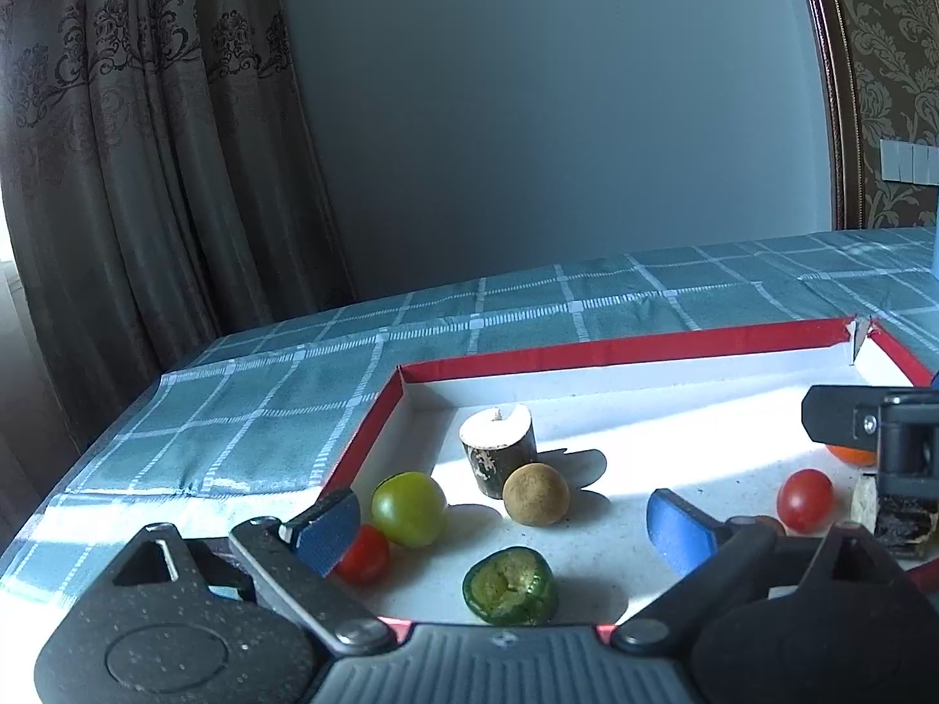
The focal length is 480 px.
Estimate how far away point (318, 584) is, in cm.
7.4
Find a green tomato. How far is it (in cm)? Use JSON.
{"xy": [407, 510], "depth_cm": 19.9}
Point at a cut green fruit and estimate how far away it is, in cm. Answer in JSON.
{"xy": [511, 589], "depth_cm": 15.6}
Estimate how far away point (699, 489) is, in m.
0.212
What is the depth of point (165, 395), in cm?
44.7
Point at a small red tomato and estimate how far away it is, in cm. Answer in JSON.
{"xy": [806, 496], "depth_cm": 16.8}
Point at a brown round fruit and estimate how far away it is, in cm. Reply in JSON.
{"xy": [536, 498], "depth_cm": 20.0}
